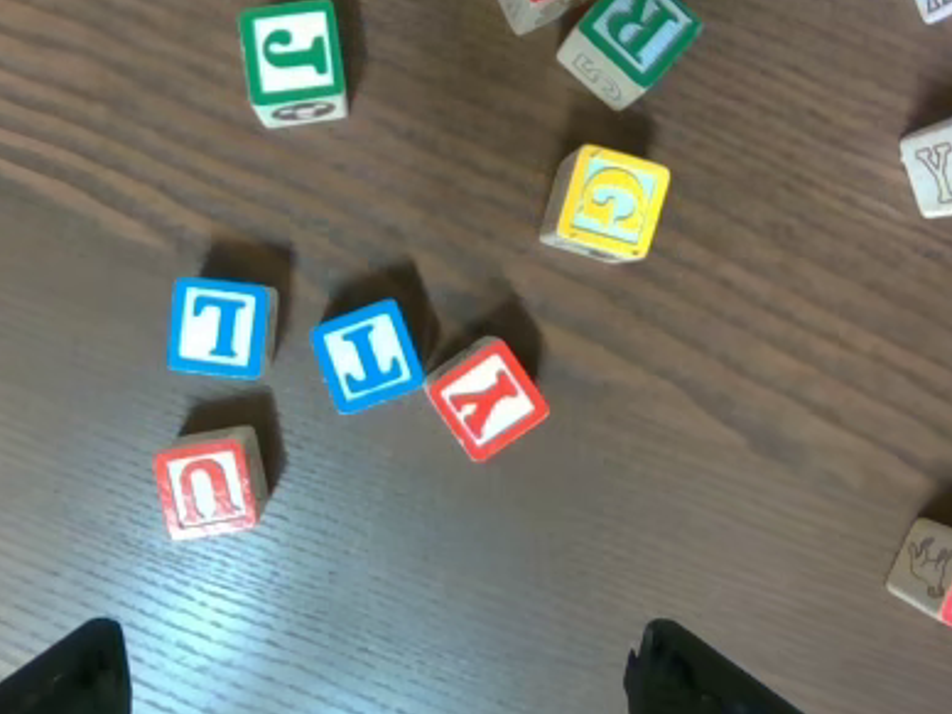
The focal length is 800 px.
What is the two-direction offset between the gripper axis and the block at pixel (295, 65)? Answer: I'd say 24 mm to the left and 53 mm up.
Approach-axis distance from fingertips to the red-faced cube at pixel (491, 406), please. Answer: 158 mm.
Does the hand's line of travel pass the red-faced cube at pixel (491, 406) at a distance of 30 mm or less? Answer: nope
How far ahead of the fingertips, along the approach axis, is the block at pixel (295, 65)? Answer: About 196 mm.
